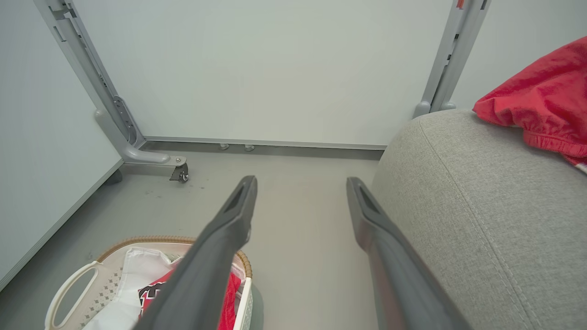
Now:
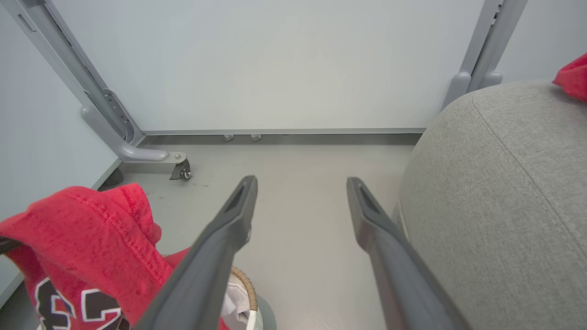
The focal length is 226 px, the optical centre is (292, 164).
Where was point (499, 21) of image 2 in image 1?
[452, 62]
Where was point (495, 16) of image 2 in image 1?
[448, 58]
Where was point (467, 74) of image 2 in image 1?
[427, 103]
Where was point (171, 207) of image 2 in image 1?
[169, 206]
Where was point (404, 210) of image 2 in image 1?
hidden
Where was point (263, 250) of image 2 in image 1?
[254, 244]
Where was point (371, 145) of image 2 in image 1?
[351, 159]
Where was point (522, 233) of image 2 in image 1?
[440, 206]
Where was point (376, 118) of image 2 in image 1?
[354, 135]
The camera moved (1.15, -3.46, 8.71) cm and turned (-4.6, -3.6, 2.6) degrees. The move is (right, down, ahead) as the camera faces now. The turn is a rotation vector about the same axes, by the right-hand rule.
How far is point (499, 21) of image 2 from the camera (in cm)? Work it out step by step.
In image 1: (452, 62)
Lens distortion: too large to triangulate
Depth ≈ 42.9 cm
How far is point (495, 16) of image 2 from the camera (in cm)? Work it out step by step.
In image 1: (448, 58)
Lens distortion: too large to triangulate
Depth ≈ 43.1 cm
